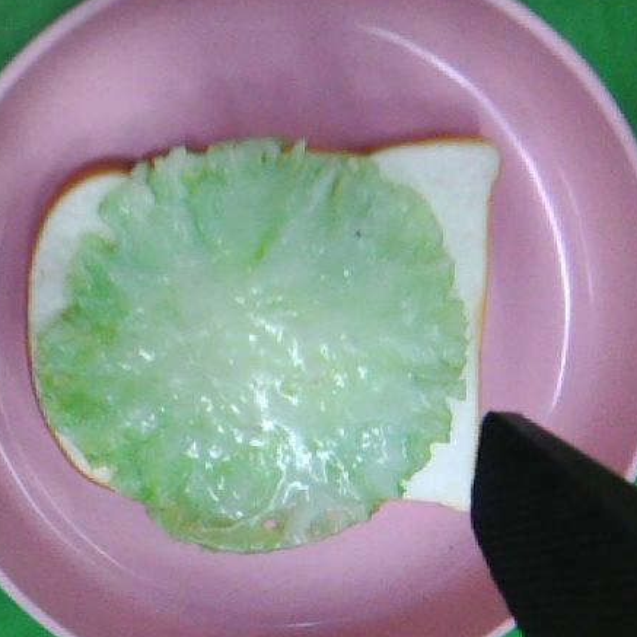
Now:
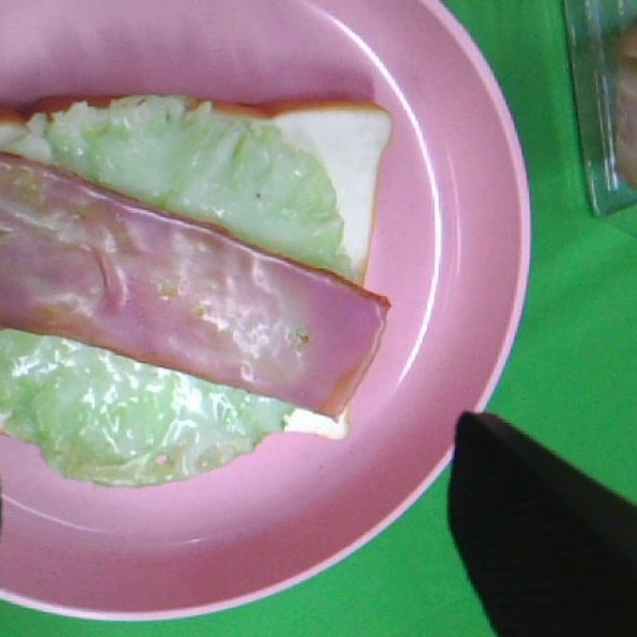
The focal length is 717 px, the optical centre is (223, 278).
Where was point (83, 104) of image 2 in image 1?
[182, 149]
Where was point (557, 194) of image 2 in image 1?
out of view
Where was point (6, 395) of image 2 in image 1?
[112, 447]
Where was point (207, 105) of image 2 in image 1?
[302, 144]
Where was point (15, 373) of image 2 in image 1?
[120, 425]
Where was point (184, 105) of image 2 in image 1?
[279, 146]
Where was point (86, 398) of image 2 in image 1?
[191, 452]
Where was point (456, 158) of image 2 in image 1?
[579, 192]
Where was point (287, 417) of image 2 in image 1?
[405, 482]
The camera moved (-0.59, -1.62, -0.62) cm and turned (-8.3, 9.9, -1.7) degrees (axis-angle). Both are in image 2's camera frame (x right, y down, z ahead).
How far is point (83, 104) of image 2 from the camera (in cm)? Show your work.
Same point in image 1: (182, 149)
Lens distortion: small
With the camera's turn undone = (182, 149) rotated by (8.3, -9.9, 1.7) degrees = (57, 30)
Disparity in y = 30 - 104 = -74 px
Pixels from centre = 30 - 278 = -248 px
Depth = (focal length * move down - pixels from centre * move ahead) / disparity = (717 * (-1.62) - (-248) * (-0.62)) / (-74) = (-1161.54 - 153.76) / (-74) = -1315.3 / (-74) = 17.8 cm
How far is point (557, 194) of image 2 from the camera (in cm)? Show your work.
Same point in image 1: out of view, so can't triangulate
Depth ≈ 25.8 cm
